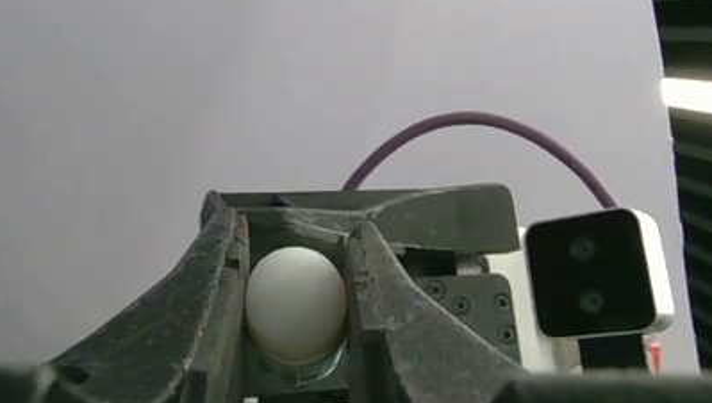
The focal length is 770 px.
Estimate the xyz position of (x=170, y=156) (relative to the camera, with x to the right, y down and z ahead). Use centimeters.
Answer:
(-19.0, -4.7, 77.7)

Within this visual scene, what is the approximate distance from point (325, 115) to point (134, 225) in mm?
228

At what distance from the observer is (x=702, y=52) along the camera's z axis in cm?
277.8

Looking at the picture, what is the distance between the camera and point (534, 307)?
284mm

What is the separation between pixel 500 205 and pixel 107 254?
619 mm

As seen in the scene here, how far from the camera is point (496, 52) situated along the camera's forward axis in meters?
0.80

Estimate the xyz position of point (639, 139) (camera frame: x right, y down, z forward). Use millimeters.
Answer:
(302, -67, 840)

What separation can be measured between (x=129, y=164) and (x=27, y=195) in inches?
4.27

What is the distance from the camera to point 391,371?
7.6 centimetres

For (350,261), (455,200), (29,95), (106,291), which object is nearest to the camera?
(350,261)

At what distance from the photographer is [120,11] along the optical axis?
29.23 inches

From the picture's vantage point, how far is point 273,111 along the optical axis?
30.72 inches

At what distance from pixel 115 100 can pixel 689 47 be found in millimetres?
2575

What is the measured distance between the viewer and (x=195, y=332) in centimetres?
8.7

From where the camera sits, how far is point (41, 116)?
754mm

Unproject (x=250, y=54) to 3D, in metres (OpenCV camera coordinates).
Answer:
(-0.107, -0.149, 0.766)

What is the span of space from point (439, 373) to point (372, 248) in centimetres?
4.4

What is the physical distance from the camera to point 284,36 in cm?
76.6

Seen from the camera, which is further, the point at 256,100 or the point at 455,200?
the point at 256,100

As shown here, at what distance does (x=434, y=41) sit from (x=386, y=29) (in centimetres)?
5.2

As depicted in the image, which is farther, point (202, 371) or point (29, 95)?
point (29, 95)

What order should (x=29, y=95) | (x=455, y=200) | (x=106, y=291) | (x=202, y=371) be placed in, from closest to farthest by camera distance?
(x=202, y=371), (x=455, y=200), (x=29, y=95), (x=106, y=291)

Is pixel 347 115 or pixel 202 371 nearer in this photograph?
pixel 202 371
